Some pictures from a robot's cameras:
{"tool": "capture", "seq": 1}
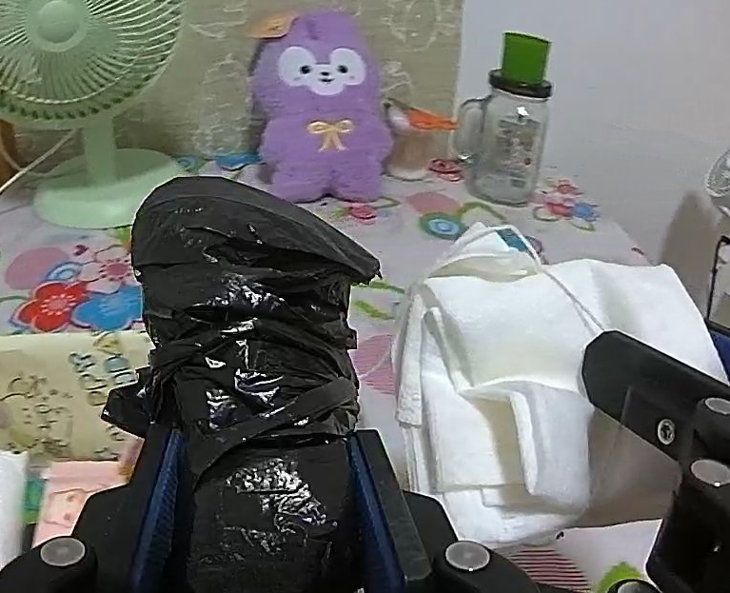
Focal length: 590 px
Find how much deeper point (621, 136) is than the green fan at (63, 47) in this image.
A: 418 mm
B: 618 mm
A
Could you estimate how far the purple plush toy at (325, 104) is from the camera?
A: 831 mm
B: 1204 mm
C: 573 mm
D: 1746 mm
C
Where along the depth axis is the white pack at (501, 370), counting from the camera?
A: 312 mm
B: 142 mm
B
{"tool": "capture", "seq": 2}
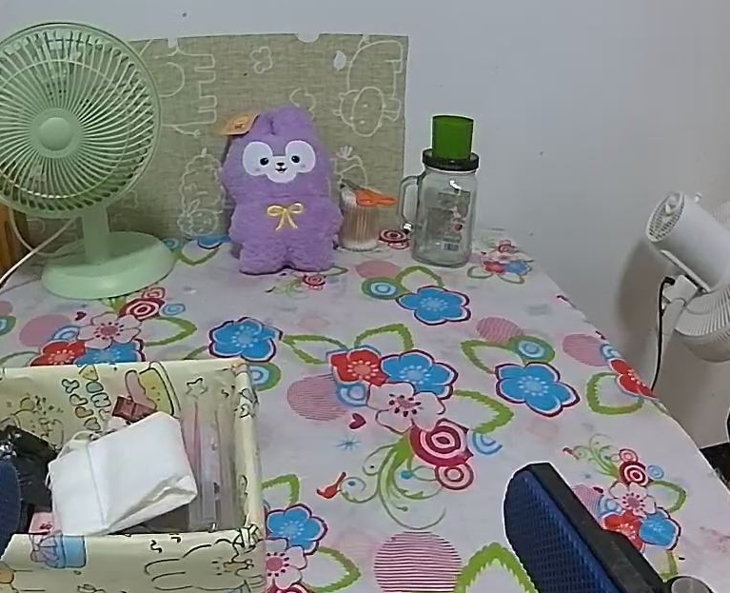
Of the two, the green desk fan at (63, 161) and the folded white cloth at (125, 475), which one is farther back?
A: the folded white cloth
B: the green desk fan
B
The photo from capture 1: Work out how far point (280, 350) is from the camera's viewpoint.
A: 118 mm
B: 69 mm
A
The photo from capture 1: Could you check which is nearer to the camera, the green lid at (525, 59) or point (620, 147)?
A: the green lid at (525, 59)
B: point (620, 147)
A
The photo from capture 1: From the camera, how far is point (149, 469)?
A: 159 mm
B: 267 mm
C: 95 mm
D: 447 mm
C
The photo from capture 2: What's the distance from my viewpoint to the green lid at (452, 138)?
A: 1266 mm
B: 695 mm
B
